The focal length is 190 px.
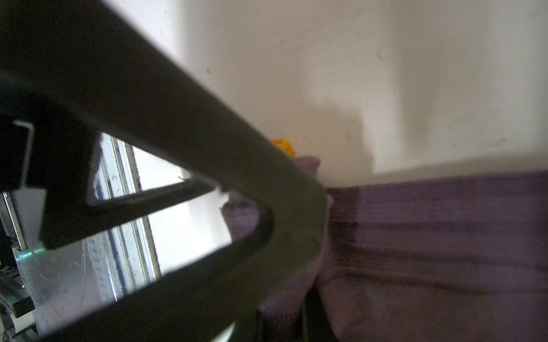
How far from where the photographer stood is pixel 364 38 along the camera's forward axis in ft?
0.252

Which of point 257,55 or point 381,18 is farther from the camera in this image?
point 257,55

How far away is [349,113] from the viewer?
0.084 m

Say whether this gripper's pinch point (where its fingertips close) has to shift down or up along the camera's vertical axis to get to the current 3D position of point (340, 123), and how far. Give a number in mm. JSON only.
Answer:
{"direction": "up", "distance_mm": 68}

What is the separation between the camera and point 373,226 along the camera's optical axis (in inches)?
3.21

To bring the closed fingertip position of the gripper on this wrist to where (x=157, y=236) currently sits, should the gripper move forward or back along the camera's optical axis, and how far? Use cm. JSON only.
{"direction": "forward", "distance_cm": 7.5}

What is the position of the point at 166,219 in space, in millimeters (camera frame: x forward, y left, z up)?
(159, 94, -41)

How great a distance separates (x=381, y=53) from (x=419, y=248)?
0.073 m

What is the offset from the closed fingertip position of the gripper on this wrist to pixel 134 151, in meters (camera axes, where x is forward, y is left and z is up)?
(0.070, 0.123, 0.062)

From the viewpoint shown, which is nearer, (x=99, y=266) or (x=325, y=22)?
(x=325, y=22)

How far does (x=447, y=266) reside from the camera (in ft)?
0.239

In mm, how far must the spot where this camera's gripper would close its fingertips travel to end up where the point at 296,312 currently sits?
31

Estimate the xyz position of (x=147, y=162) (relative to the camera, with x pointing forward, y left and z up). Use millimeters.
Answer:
(158, 109, 3)

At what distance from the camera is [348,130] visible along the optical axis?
0.280 ft

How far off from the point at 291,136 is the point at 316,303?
66mm

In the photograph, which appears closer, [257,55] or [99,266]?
[257,55]

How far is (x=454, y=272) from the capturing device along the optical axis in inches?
2.85

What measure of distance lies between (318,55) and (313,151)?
4.0 centimetres

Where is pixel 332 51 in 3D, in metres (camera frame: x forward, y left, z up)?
(0.083, -0.023, 0.046)

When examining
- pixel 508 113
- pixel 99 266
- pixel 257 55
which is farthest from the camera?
pixel 99 266

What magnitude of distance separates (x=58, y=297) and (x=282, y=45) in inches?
19.80

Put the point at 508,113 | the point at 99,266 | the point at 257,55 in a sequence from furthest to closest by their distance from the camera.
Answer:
the point at 99,266 > the point at 257,55 > the point at 508,113

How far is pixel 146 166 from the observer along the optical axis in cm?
16.0

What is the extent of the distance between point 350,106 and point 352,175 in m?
0.029

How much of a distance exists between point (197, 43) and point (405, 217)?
0.137 meters

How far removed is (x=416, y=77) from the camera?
0.072m

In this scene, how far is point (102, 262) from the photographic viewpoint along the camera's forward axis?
219 millimetres
